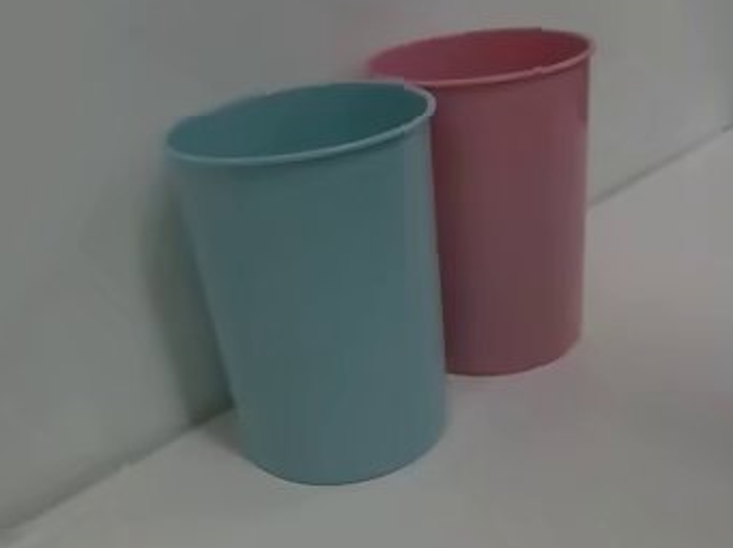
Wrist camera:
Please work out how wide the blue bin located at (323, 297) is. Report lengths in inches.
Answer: Approx. 5.8 in
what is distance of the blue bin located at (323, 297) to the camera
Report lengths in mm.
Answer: Approx. 488 mm
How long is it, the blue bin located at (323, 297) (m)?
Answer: Approx. 0.267 m
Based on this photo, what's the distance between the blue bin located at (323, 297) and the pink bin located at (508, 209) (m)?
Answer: Approx. 0.169 m
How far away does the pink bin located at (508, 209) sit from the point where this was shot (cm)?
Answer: Approx. 58.1 cm
